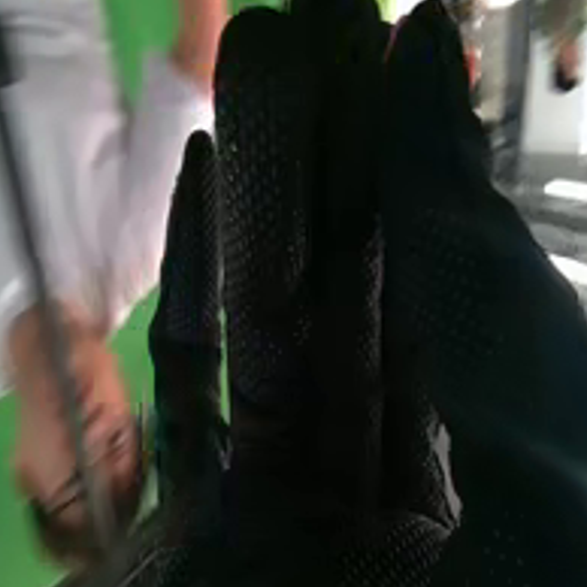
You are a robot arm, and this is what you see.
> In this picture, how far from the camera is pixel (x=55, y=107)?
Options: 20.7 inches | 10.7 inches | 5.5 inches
20.7 inches
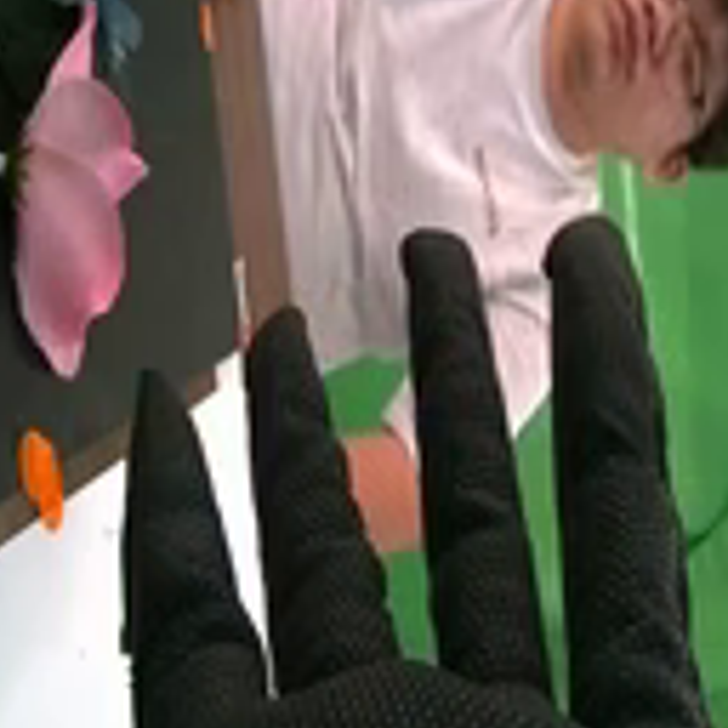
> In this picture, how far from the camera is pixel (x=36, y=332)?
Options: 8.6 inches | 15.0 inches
8.6 inches
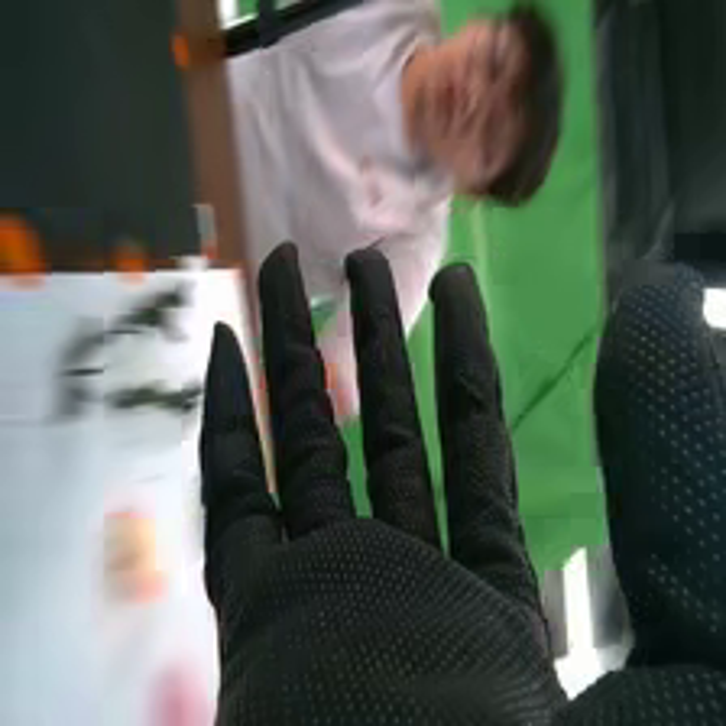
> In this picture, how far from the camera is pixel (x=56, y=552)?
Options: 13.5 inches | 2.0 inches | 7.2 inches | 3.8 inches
7.2 inches
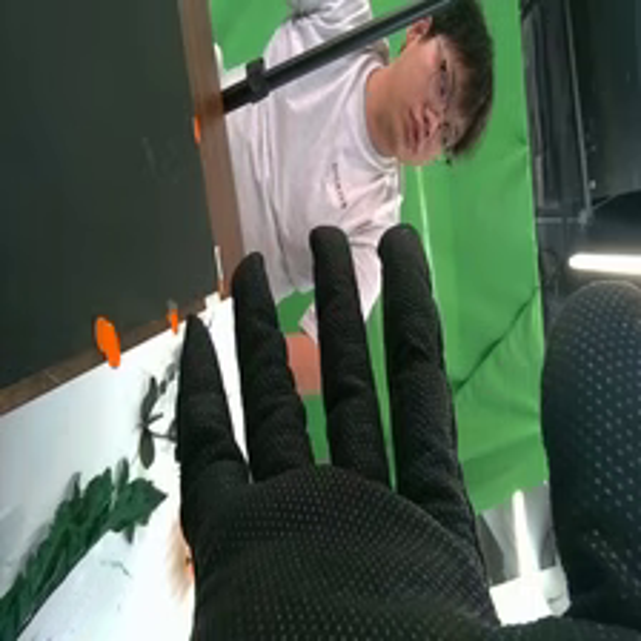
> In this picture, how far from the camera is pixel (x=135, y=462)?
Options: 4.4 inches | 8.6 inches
8.6 inches
